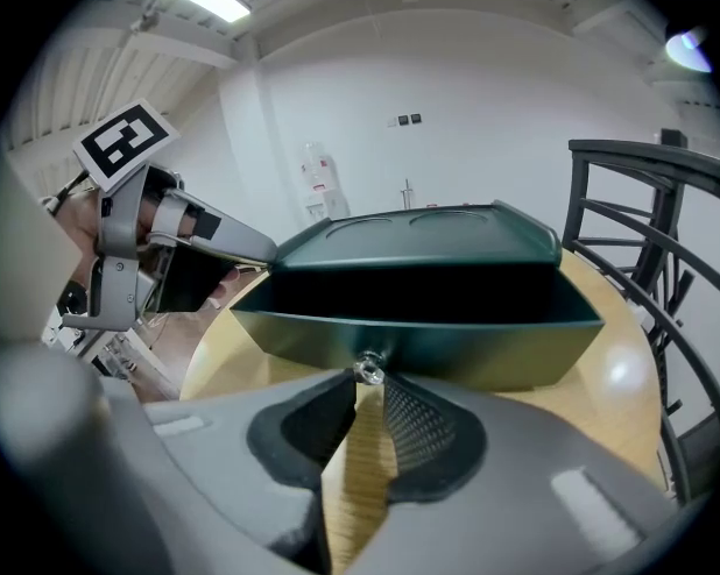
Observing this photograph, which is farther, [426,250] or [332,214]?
[332,214]

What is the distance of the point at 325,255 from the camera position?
14.3 cm

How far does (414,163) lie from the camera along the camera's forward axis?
4.431ft

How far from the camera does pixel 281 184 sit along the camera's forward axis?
4.793ft

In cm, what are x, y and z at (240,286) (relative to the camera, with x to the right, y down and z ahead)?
(-153.6, -1.5, 205.6)

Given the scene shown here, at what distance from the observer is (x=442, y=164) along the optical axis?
130.5 centimetres

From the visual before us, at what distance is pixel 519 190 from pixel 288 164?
2.260 meters

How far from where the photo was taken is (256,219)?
1687 millimetres

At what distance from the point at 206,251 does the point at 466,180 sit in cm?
188.3

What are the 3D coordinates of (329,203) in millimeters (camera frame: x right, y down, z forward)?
(-267, -722, 1431)

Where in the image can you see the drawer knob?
(368,368)

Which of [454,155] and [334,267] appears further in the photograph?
[454,155]

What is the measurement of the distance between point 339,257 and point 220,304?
2.350 m

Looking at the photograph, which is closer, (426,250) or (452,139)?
(426,250)

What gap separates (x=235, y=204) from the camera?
1814 mm

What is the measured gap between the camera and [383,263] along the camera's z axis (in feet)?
0.397

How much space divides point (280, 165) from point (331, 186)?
0.545 metres

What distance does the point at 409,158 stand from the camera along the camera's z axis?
1338 millimetres
